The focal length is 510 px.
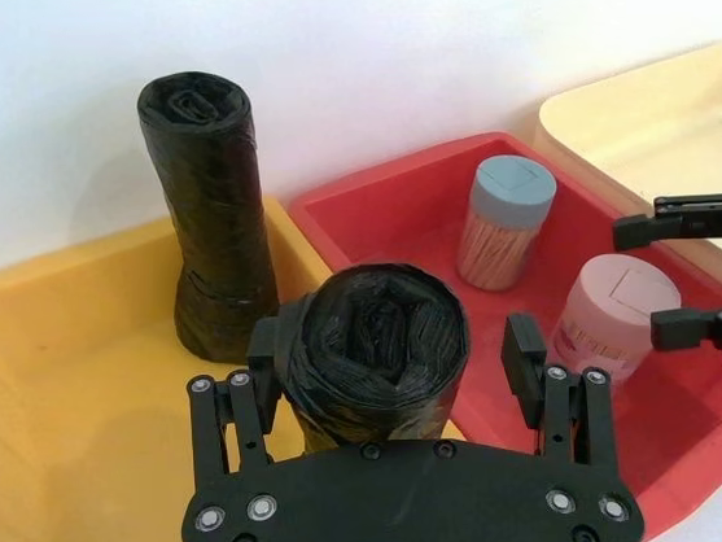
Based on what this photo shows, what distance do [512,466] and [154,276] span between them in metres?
0.240

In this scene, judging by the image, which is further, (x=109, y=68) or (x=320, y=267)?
(x=320, y=267)

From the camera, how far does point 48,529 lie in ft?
0.765

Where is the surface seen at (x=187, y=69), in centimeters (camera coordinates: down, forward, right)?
(-9.6, 24.9, -8.3)

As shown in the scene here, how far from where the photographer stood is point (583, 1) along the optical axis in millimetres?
381

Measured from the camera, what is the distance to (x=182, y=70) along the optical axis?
0.813 ft

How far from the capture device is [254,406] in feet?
0.482

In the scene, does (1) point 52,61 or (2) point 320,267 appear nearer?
(1) point 52,61

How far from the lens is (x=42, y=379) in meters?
0.283

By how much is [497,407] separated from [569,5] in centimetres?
29.6

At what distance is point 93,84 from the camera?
0.229 meters

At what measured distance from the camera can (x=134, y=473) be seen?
0.256 meters

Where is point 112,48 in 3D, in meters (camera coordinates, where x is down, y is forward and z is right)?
(-0.096, 0.226, -0.108)

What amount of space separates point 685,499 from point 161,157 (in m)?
0.249

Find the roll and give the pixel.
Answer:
(373, 349)

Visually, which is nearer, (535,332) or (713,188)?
(535,332)

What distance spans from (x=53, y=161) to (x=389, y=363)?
0.660 ft

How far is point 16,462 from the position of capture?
0.236m
